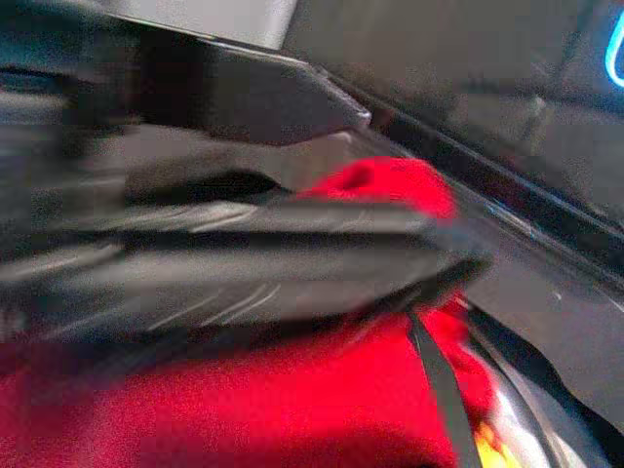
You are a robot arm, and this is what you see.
Q: Tell me the distance from the camera to the spot at (x=322, y=105).
A: ~0.096 m.
Q: What's the camera depth reading for the spot at (x=259, y=78)?
A: ~0.084 m.
Q: Looking at this photo, is the spot at (x=252, y=128) or the spot at (x=563, y=258) farther from where the picture was taken?
A: The spot at (x=563, y=258).
Q: How far is the spot at (x=557, y=329) located from the spot at (x=561, y=21)?
A: ~0.204 m.
Q: Let me know the depth of the spot at (x=557, y=329).
A: ~0.266 m.
Q: Looking at this photo, what's the depth of the spot at (x=491, y=193)?
A: ~0.282 m.
